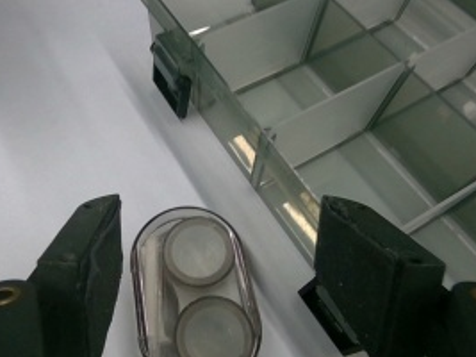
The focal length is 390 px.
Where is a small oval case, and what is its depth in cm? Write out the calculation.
Location: (195, 298)
Edges: (135, 309), (253, 292)
Apparent span = √((253 − 135)² + (309 − 292)²) = 119 px
True span ≈ 4.0 cm
Depth = focal length × true span / apparent span = 390 × 4.0 / 119 = 13.1 cm
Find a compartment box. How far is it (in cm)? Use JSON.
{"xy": [380, 100], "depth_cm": 15.8}
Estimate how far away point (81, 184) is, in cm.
17.1
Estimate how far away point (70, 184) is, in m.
0.17
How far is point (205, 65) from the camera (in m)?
0.15
